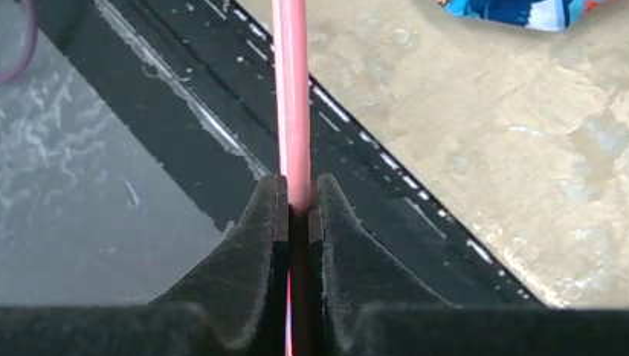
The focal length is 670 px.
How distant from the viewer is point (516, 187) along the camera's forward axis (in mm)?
360

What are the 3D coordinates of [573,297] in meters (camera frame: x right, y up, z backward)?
(0.137, -0.063, -0.360)

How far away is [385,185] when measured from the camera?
1.256 feet

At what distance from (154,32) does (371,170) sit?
165 millimetres

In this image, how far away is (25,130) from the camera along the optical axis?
0.466m

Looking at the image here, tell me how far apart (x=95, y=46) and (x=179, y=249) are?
5.71 inches

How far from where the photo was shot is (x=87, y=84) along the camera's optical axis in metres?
0.441

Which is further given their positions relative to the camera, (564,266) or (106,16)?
(106,16)

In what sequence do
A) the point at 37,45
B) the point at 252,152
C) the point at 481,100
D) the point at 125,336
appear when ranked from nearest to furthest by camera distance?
the point at 125,336 < the point at 481,100 < the point at 252,152 < the point at 37,45

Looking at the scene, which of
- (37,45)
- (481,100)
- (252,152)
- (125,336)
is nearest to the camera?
(125,336)

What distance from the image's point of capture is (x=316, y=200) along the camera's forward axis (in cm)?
12.3

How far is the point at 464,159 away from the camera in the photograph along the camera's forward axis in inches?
14.44

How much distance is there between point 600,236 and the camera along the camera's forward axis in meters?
0.349

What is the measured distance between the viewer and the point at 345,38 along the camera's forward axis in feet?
1.241

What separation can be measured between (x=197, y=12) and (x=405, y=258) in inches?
7.68

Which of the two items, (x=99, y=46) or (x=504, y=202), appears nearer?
(x=504, y=202)

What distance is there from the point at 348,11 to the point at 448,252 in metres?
0.147

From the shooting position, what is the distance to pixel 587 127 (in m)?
0.342

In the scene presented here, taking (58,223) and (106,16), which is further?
(58,223)

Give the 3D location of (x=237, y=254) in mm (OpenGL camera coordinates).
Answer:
(-11, -11, -97)

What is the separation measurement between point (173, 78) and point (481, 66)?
19.1 cm

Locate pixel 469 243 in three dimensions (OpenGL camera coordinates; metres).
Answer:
(0.085, -0.036, -0.371)

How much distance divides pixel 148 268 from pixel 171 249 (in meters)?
0.024
